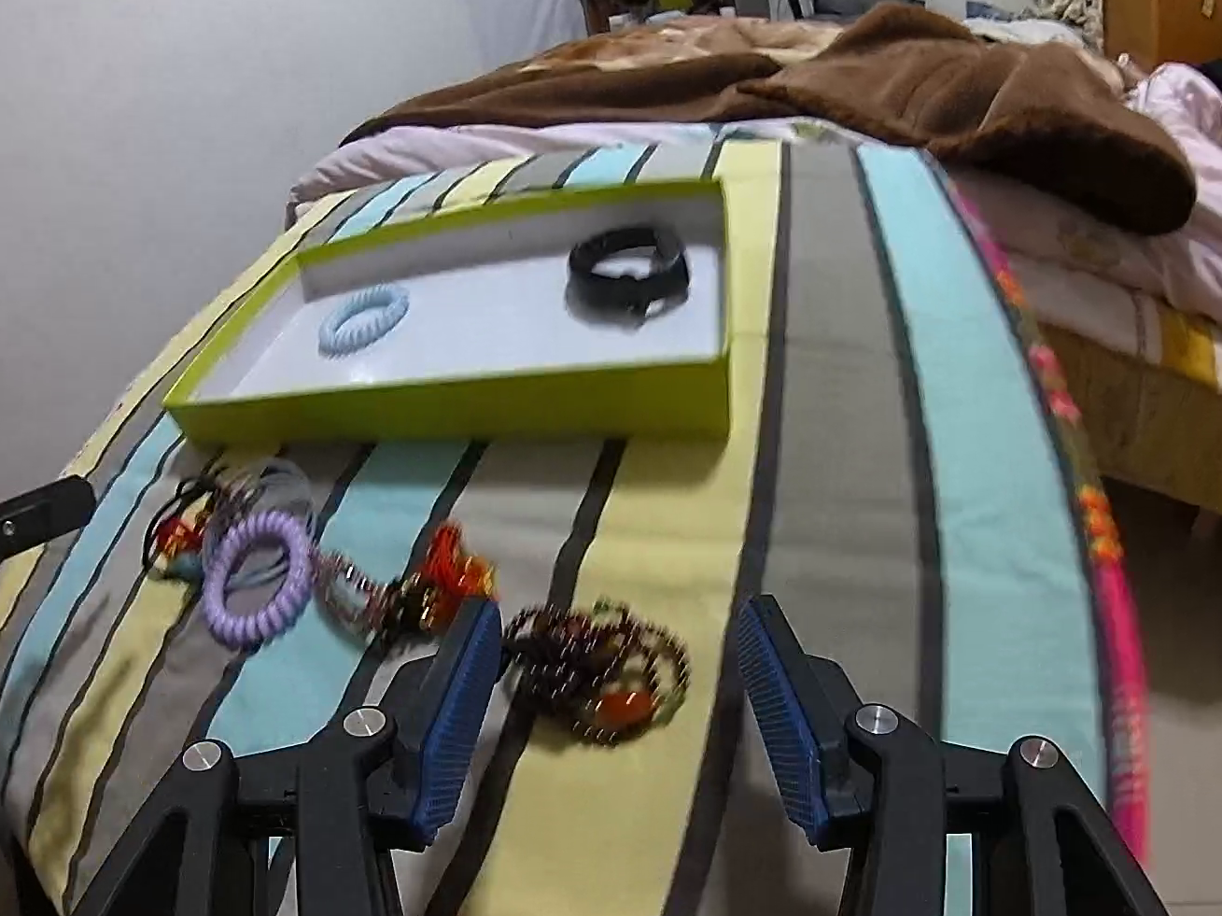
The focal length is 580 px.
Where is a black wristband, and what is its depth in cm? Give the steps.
Pixel: (611, 292)
Edges: (573, 286), (685, 257)
Span in pixels = sqrt((685 - 573)^2 + (286 - 257)^2) = 116 px
True span ≈ 5.1 cm
Distance = focal length * true span / span in pixels = 580 * 5.1 / 116 = 25.5 cm
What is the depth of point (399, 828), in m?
0.062
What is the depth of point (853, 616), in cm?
13.8
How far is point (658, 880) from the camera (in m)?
0.105
